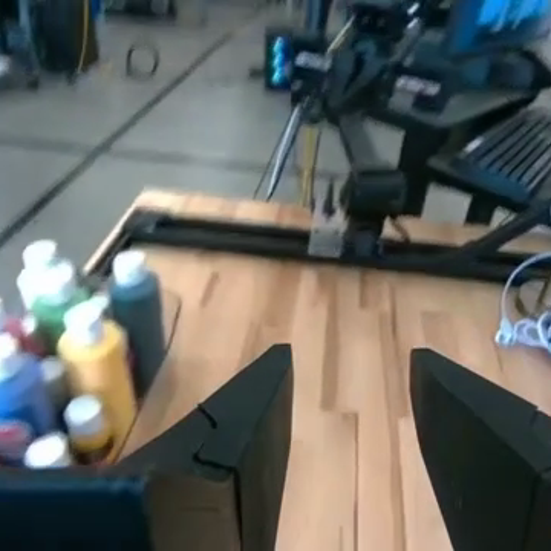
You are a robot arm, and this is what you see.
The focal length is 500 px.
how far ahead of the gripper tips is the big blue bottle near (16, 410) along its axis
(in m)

0.216 m

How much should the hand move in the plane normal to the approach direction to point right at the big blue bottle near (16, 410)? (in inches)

left: 9.0 in, down: 6.4 in

